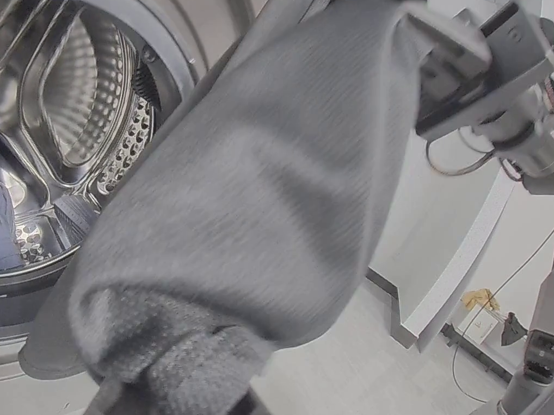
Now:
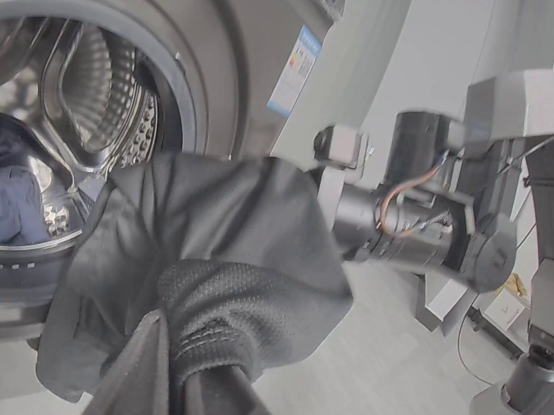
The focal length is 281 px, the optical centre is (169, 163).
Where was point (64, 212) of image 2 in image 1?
[38, 231]
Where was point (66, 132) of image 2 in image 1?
[44, 143]
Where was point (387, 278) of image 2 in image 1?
[362, 297]
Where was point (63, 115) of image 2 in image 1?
[42, 124]
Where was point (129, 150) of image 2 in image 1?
[111, 166]
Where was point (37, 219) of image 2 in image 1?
[9, 241]
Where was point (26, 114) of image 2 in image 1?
[1, 121]
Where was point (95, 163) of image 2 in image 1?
[73, 179]
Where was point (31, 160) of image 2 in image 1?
[4, 173]
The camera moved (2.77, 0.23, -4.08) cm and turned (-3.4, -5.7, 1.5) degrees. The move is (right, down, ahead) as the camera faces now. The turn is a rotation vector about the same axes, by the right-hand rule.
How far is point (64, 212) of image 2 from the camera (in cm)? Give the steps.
In image 1: (38, 231)
Lens distortion: too large to triangulate
Estimated depth ≈ 56.3 cm
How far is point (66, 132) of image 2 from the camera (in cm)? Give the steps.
In image 1: (44, 143)
Lens distortion: too large to triangulate
Estimated depth ≈ 52.9 cm
